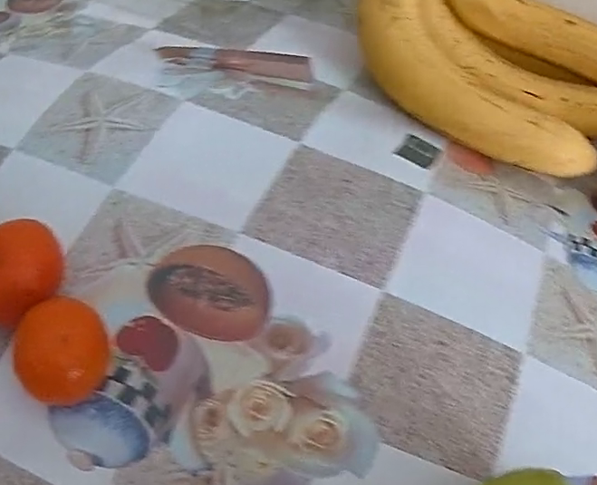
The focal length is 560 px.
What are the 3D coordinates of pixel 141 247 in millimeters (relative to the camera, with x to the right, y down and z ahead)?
(-66, -1, 228)

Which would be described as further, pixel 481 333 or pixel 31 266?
pixel 481 333

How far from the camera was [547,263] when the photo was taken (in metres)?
0.249

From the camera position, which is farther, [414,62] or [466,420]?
[414,62]

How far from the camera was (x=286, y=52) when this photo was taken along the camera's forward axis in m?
0.325

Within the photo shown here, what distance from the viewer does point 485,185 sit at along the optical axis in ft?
0.901

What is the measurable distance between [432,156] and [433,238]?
5.7 centimetres

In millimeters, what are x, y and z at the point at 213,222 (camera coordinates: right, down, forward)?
(-36, -10, 238)

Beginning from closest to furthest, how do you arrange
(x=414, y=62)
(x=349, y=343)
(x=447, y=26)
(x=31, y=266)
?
(x=31, y=266) < (x=349, y=343) < (x=414, y=62) < (x=447, y=26)

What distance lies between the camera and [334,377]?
0.203 metres

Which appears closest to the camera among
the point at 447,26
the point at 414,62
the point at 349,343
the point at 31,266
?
the point at 31,266

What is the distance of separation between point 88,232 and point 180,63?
4.75 inches

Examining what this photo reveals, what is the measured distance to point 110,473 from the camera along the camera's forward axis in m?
0.173

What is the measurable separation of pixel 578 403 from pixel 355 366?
0.099 metres

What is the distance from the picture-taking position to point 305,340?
21.1 centimetres

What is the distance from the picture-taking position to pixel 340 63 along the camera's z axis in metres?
0.325

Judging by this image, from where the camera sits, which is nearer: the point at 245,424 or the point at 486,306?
the point at 245,424

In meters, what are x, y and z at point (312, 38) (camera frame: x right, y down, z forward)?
(0.001, -0.130, 0.338)

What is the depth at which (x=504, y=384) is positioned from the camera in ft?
0.683

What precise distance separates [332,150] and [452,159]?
0.065 meters

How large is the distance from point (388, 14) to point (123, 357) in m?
0.214

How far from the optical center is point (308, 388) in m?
0.200

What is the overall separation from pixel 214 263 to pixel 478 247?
11.8 cm
